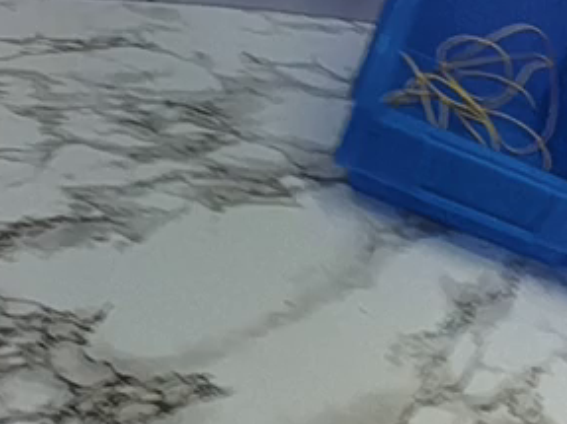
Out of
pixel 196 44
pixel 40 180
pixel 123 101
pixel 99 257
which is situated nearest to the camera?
pixel 99 257

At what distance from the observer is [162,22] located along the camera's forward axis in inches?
17.42

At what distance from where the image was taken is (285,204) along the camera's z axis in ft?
1.09

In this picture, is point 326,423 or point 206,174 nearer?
point 326,423

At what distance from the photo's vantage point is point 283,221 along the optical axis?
324 millimetres

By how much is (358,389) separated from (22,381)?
0.422 feet

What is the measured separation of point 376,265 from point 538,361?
9.2 cm

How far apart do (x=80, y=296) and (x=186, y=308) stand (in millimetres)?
43

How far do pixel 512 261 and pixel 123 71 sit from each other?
0.25 m

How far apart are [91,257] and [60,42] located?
0.18m

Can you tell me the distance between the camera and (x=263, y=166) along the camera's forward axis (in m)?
0.35

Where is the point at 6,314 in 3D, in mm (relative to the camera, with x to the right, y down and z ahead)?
(-105, 39, 237)

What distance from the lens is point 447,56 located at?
48.9 cm

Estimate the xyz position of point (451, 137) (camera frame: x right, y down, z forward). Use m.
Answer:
(0.080, -0.036, 0.310)

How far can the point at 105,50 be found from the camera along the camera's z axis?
397mm

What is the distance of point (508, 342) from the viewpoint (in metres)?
0.30

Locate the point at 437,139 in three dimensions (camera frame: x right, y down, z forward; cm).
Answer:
(7.3, -3.4, 30.8)

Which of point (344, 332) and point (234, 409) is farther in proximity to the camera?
point (344, 332)

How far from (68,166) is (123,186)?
0.03 m

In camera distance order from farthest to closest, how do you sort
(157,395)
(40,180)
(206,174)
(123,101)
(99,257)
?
(123,101) → (206,174) → (40,180) → (99,257) → (157,395)

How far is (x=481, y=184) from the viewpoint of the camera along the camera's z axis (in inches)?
12.32

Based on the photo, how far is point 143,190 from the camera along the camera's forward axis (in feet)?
1.02

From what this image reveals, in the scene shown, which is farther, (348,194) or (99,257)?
(348,194)
